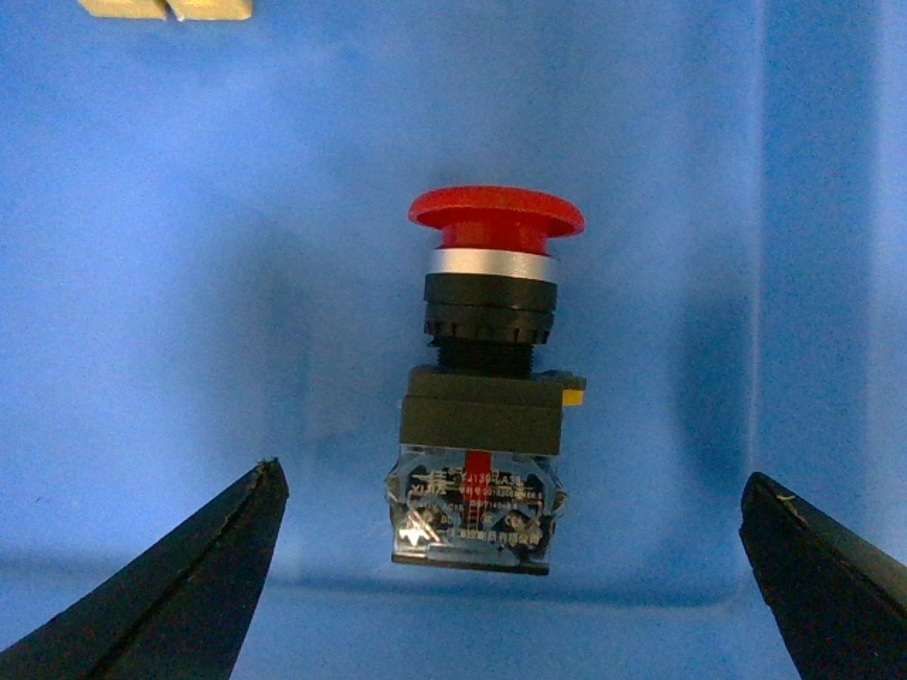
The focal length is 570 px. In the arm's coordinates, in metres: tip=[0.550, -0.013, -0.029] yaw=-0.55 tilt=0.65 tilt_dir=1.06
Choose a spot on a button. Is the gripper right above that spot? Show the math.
Button: pixel (486, 390)
Where the gripper would land: (498, 462)
Gap right in the picture ~ -0.003 m
Gap up in the picture ~ 0.015 m
Picture right, in the arm's axes = (cos(yaw), sin(yaw)) = (cos(-0.55), sin(-0.55)) = (0.853, -0.523)
Picture up, in the arm's axes = (-sin(yaw), cos(yaw)) = (0.523, 0.853)
Move = gap right * picture right + gap up * picture up = -0.003 * (0.853, -0.523) + 0.015 * (0.523, 0.853) = (0.005, 0.014) m
Goal = tip + move = (0.550, -0.013) + (0.005, 0.014) = (0.555, 0.001) m
Length of the move = sqrt(0.005**2 + 0.014**2) = 0.015 m
Lined up (within 0.02 m)? 0.015 < 0.02, so yes
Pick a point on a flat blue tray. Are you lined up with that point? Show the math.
Flat blue tray: pixel (169, 284)
Where the gripper would land: (498, 462)
Gap right in the picture ~ -0.084 m
Gap up in the picture ~ 0.041 m
Picture right, in the arm's axes = (cos(yaw), sin(yaw)) = (cos(-0.55), sin(-0.55)) = (0.853, -0.523)
Picture up, in the arm's axes = (-sin(yaw), cos(yaw)) = (0.523, 0.853)
Move = gap right * picture right + gap up * picture up = -0.084 * (0.853, -0.523) + 0.041 * (0.523, 0.853) = (-0.050, 0.079) m
Goal = tip + move = (0.550, -0.013) + (-0.050, 0.079) = (0.500, 0.066) m
Length of the move = sqrt((-0.050)**2 + 0.079**2) = 0.093 m
Lined up (within 0.02 m)? 0.093 >= 0.02, so no
